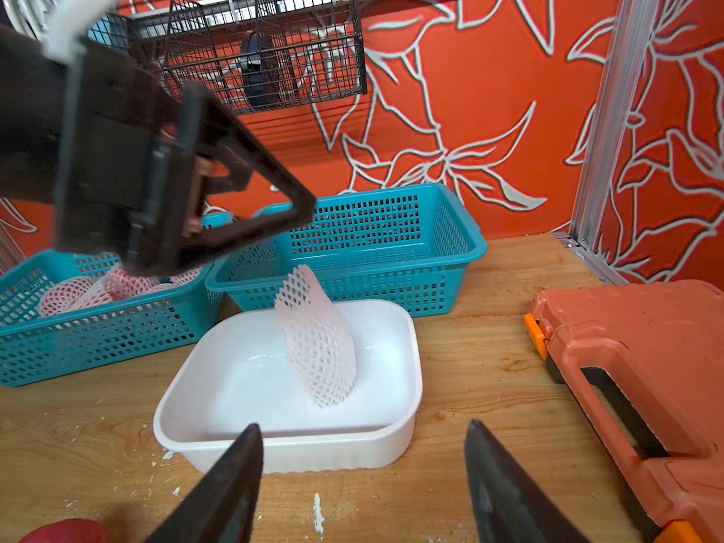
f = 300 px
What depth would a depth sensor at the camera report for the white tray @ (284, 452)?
Its depth is about 25.1 cm.
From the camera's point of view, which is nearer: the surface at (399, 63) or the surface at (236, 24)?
The surface at (236, 24) is nearer the lens.
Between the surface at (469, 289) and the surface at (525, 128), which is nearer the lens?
I'd say the surface at (469, 289).
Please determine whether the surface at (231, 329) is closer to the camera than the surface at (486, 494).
No
